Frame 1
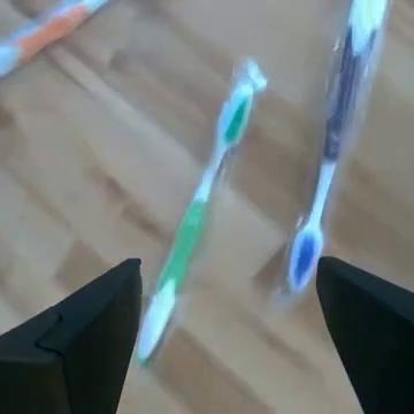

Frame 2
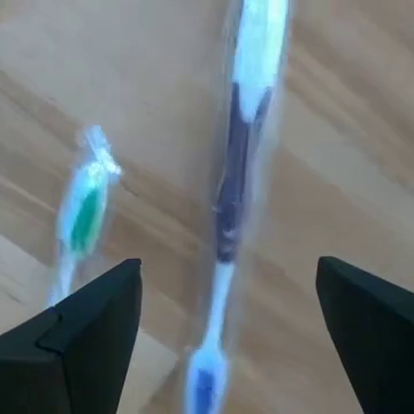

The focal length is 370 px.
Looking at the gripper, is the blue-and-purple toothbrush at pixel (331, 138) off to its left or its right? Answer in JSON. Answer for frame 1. {"value": "right"}
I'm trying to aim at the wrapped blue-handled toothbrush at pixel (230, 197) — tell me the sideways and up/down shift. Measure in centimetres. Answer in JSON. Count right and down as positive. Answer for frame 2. {"right_cm": 0.0, "down_cm": -1.3}
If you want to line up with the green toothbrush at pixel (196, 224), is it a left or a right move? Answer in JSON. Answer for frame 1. {"value": "left"}
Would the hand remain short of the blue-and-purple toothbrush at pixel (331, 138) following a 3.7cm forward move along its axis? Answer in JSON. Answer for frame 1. {"value": true}
